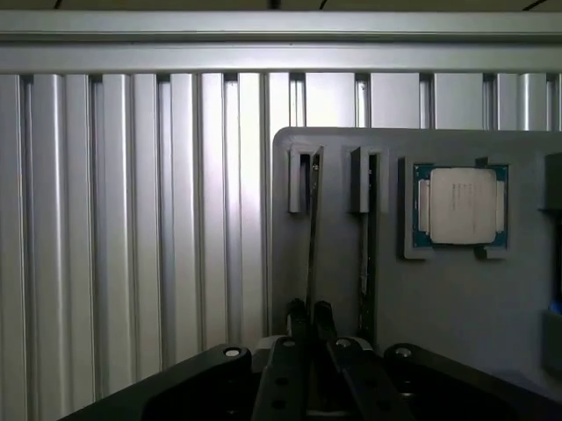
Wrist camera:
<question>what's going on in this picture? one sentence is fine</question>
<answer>a black gripper reaches over a grey tray with slots and a square computer chip in it, all sitting on a shiny ribbed surface.</answer>
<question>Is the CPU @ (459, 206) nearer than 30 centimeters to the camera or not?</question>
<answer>Yes</answer>
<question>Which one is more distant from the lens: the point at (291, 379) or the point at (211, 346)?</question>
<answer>point at (211, 346)</answer>
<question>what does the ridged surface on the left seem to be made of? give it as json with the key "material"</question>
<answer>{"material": "metal"}</answer>
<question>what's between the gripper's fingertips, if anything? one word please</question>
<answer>stick</answer>
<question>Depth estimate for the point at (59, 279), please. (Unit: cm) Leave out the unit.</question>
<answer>20.4</answer>
